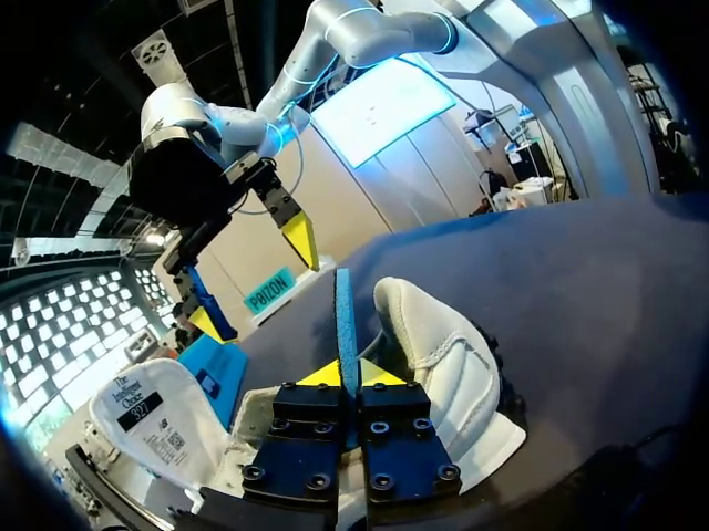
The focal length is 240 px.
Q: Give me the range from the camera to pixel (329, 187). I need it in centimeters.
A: 211.8 cm
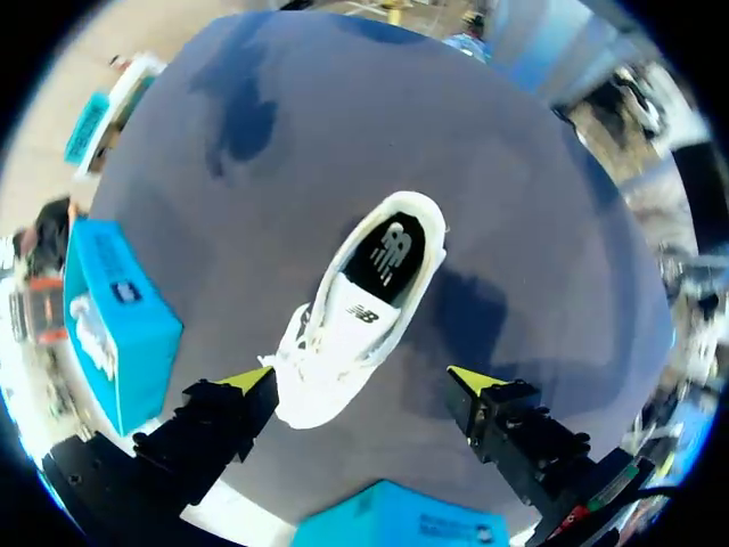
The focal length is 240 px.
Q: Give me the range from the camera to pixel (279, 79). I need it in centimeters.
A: 27.3 cm
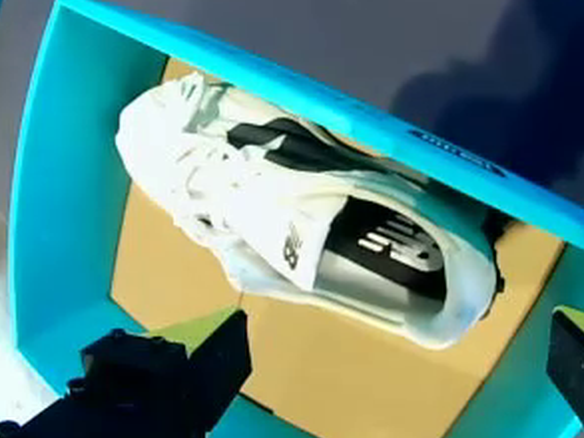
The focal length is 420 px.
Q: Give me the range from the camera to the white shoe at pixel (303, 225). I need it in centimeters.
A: 21.1 cm
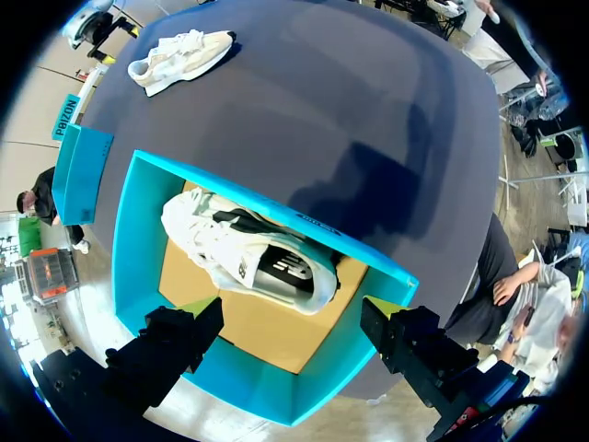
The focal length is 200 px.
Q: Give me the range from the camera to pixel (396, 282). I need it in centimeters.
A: 18.4 cm
